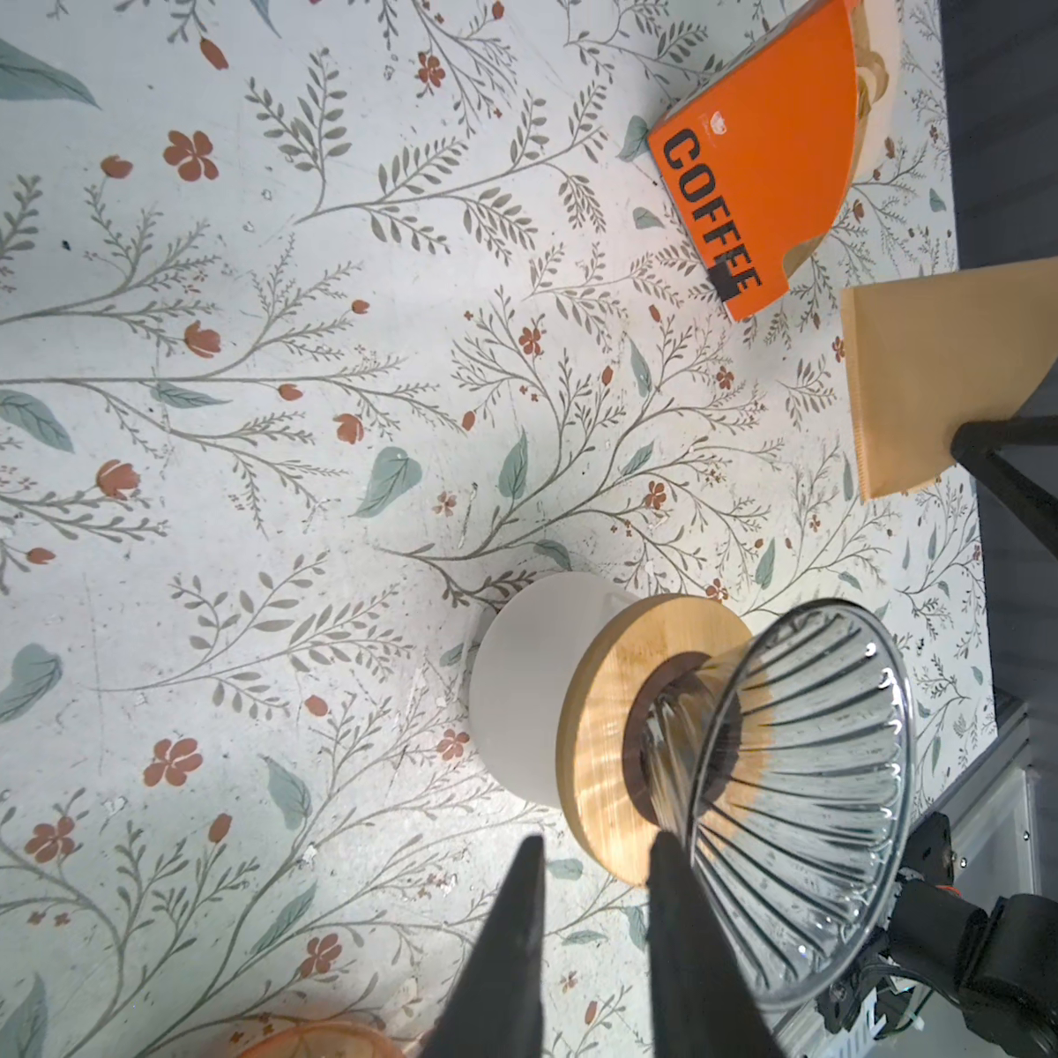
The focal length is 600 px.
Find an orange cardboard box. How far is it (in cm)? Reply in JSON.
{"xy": [763, 145], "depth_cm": 29.4}
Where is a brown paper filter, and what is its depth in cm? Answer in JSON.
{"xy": [951, 343], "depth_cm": 27.6}
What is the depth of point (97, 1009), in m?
0.199
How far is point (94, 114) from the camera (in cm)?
19.5
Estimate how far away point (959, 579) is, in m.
0.560
